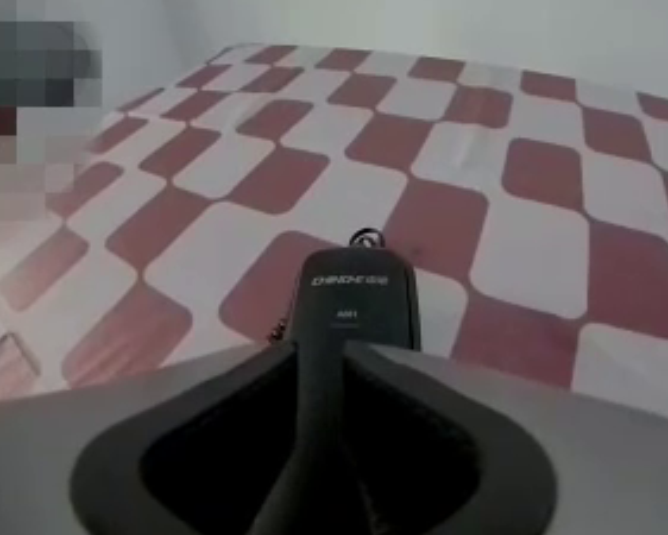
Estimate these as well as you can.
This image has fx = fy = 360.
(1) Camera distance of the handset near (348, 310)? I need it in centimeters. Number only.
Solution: 15.1
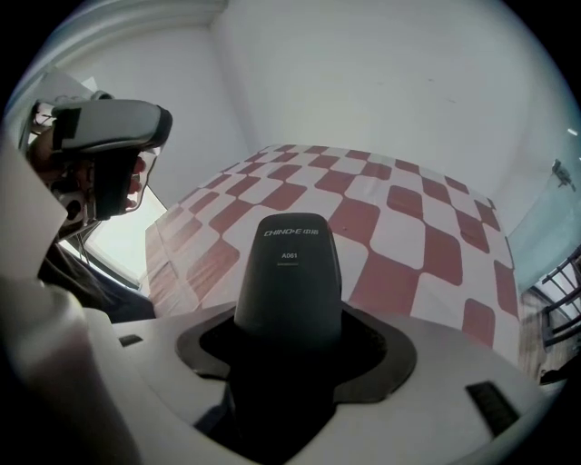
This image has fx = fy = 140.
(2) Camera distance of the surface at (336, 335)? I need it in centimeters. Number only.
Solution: 6.2
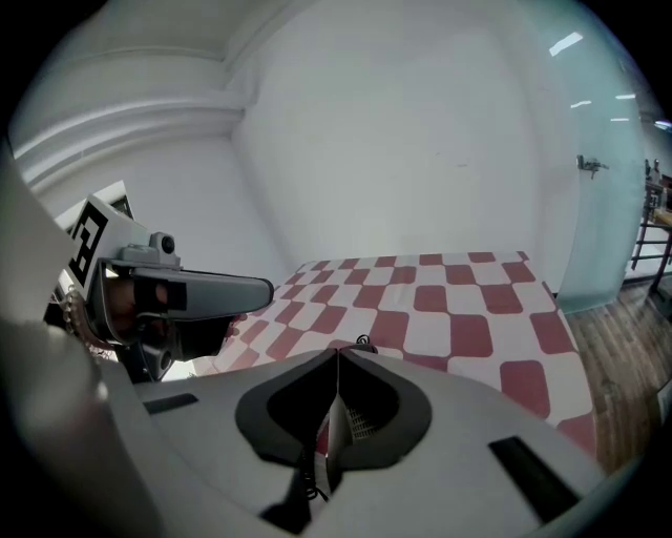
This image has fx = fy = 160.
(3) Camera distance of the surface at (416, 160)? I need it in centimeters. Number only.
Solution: 72.2
